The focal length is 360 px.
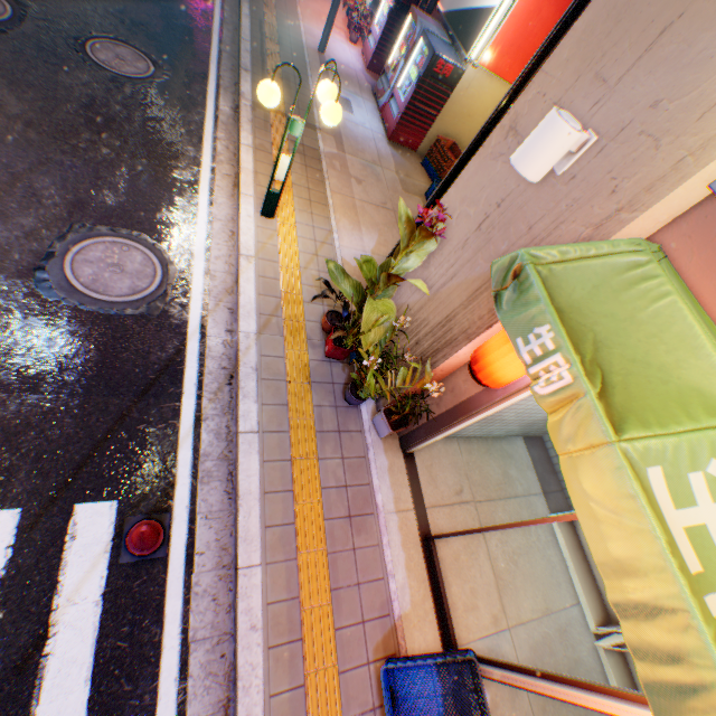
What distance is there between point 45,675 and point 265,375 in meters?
3.17

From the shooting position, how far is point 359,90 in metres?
10.1

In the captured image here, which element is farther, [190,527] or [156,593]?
[190,527]

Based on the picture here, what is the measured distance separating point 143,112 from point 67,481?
20.4 feet

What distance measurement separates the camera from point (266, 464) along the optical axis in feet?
13.5

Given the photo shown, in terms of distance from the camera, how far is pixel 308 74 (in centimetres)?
918

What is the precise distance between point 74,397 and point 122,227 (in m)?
2.55

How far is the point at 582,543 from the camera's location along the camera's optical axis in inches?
218

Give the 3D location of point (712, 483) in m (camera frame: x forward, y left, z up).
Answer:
(1.72, -1.70, -0.61)

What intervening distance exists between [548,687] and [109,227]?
694 centimetres

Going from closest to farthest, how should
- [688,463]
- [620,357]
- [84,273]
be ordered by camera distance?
[688,463] → [620,357] → [84,273]

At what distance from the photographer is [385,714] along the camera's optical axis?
3.48 metres

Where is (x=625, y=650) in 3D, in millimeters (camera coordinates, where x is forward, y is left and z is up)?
(4906, -3672, -4009)

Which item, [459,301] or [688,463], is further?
[459,301]

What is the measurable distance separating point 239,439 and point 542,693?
364 centimetres

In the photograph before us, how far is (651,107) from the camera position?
2.34 meters

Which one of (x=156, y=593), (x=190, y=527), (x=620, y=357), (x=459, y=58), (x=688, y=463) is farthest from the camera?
(x=459, y=58)

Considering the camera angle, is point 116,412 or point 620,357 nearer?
point 620,357

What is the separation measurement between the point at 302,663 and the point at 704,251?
462 centimetres

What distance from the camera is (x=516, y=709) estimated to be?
4.04 m

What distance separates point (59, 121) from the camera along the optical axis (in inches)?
211

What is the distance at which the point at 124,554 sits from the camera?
3342 millimetres

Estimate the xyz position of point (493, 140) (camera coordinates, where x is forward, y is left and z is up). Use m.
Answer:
(3.56, -1.35, 2.17)
